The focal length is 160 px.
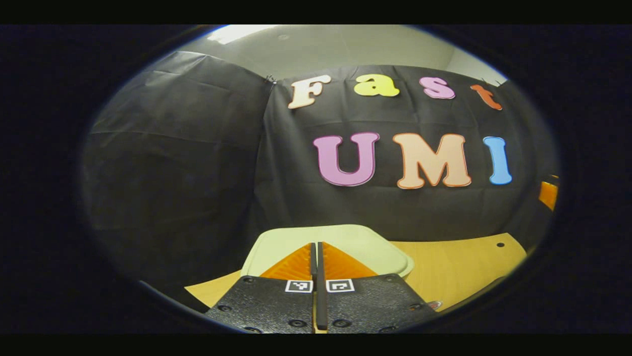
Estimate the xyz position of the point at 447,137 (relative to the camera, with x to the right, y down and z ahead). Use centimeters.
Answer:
(57.9, -20.9, 50.4)

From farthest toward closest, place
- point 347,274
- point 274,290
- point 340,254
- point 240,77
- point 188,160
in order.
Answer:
point 240,77, point 188,160, point 340,254, point 347,274, point 274,290

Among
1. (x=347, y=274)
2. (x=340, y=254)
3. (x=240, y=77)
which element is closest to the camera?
(x=347, y=274)

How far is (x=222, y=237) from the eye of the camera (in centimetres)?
65.4

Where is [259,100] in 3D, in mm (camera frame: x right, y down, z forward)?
(-363, -565, 863)

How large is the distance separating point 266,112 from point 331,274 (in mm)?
1052

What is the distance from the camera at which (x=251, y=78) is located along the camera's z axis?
0.777 m

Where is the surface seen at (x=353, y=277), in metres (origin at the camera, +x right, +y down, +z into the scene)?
(0.023, 0.071, 0.079)

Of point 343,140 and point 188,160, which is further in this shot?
point 343,140

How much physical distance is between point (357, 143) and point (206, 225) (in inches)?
32.21

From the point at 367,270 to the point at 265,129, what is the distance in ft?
3.186

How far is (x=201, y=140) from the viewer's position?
21.92 inches

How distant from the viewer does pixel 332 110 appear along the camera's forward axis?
746 millimetres

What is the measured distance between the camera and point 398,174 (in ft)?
2.012

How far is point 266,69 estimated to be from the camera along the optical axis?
3.161 ft

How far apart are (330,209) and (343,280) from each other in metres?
0.718

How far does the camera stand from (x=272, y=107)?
0.905 metres

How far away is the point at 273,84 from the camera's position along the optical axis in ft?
3.147

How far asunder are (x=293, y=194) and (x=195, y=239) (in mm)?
580

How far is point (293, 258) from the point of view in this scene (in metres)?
0.109

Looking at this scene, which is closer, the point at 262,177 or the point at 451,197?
the point at 451,197

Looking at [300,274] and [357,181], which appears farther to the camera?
[357,181]

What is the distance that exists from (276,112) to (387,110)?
63.9cm
